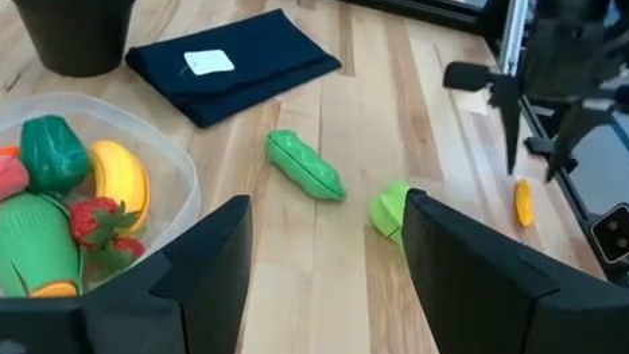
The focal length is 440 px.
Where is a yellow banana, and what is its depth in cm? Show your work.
Pixel: (120, 172)
Opposite edges: (96, 190), (148, 181)
Apparent span = sqrt((148 - 96)^2 + (190 - 181)^2) = 53 px
Real span: about 3.6 cm
Distance = focal length * real span / apparent span = 440 * 3.6 / 53 = 29.9 cm
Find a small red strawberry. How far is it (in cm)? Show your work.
Pixel: (98, 217)
Opposite edges: (97, 198), (108, 240)
Apparent span = sqrt((108 - 97)^2 + (240 - 198)^2) = 43 px
Real span: about 2.7 cm
Distance = focal length * real span / apparent span = 440 * 2.7 / 43 = 27.6 cm
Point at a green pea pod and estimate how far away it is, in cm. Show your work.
Pixel: (290, 154)
Opposite edges: (268, 134), (339, 199)
Apparent span = sqrt((339 - 268)^2 + (199 - 134)^2) = 96 px
Real span: about 8.8 cm
Distance = focal length * real span / apparent span = 440 * 8.8 / 96 = 40.3 cm
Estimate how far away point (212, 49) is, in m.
0.509
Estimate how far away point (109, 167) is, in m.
0.320
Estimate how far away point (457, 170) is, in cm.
46.3
